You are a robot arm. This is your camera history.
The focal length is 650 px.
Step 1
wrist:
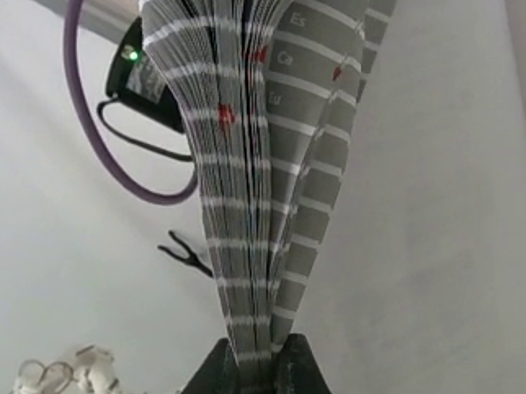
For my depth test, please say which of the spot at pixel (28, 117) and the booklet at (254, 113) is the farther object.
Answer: the spot at pixel (28, 117)
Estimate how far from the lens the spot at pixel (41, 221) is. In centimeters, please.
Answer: ~134.6 centimeters
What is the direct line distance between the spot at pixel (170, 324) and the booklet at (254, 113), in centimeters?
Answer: ~149.3 centimeters
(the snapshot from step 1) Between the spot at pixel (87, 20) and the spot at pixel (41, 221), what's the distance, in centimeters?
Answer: ~64.5 centimeters
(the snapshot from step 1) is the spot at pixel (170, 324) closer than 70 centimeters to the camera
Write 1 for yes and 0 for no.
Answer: 0
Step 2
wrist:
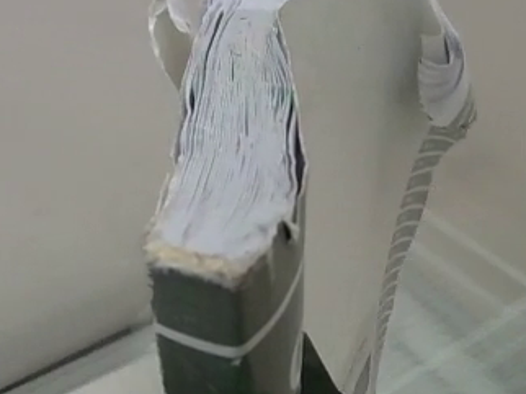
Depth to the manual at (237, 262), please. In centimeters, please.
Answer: ~5.7 centimeters
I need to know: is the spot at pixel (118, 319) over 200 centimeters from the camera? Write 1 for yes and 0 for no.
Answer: 0
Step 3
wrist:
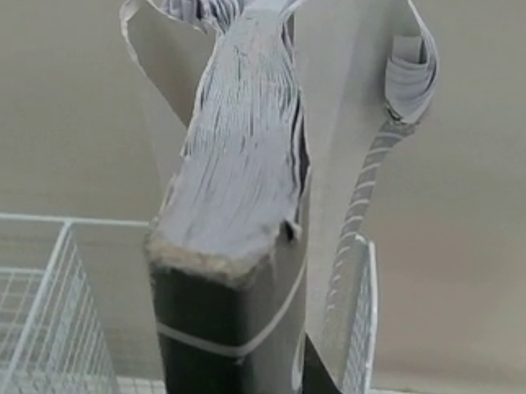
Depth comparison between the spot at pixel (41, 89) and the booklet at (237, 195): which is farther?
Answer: the spot at pixel (41, 89)
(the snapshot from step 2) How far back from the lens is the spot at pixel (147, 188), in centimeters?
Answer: ~94.8 centimeters
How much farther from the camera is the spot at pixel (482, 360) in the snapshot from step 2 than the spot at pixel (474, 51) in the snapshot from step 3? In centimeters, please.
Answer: 41.7 centimeters
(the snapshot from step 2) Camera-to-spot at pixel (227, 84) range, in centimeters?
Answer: ~8.2 centimeters
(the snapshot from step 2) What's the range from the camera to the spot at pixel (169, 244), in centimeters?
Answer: ~5.9 centimeters
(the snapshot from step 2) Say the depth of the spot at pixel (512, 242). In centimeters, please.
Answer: ~66.4 centimeters
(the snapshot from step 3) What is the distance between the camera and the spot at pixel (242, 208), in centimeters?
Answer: ~6.3 centimeters
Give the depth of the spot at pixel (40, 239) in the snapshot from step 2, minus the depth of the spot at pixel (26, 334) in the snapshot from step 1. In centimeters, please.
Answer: -80.7 centimeters
